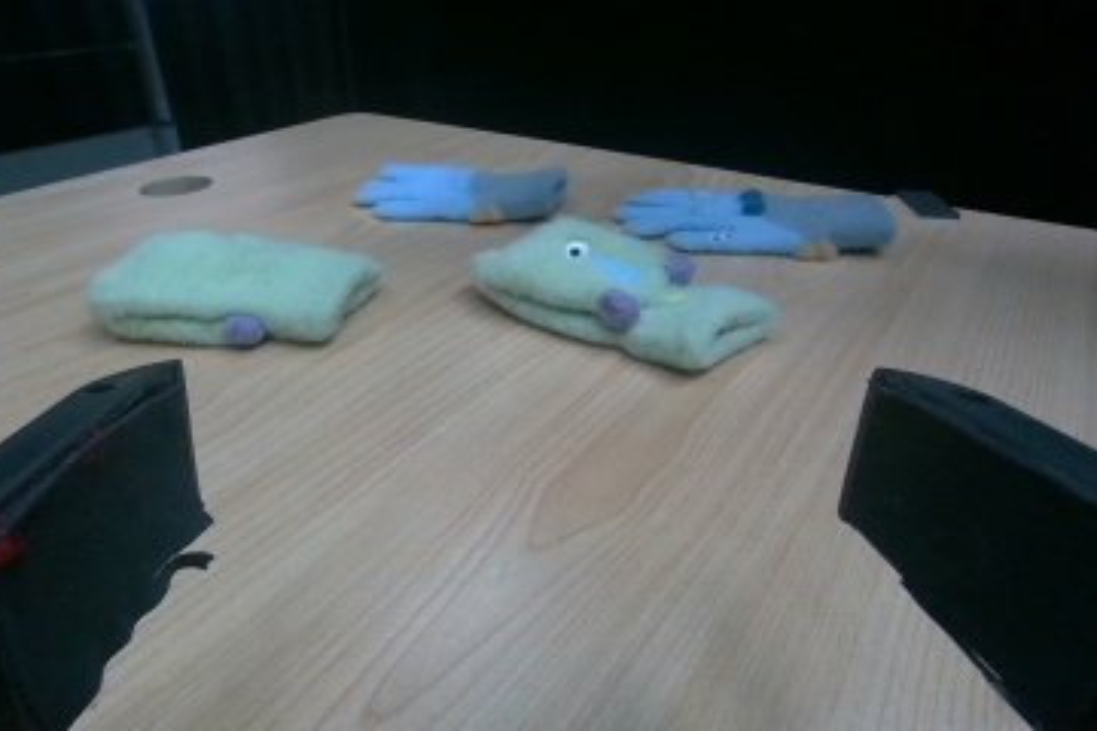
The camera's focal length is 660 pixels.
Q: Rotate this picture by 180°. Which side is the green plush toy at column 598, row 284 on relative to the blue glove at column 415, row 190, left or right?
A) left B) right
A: A)
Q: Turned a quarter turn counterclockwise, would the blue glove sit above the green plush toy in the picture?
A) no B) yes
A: A)
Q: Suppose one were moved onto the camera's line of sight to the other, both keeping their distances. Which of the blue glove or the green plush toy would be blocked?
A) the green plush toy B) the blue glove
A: B)
